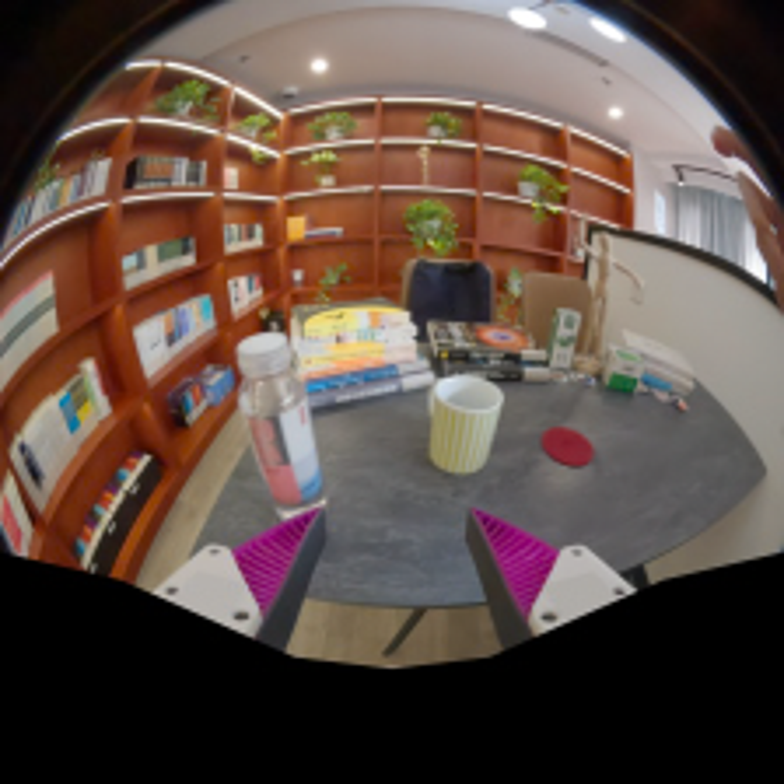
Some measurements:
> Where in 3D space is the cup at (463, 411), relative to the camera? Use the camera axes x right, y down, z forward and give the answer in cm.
[7.3, 2.2, 31.3]
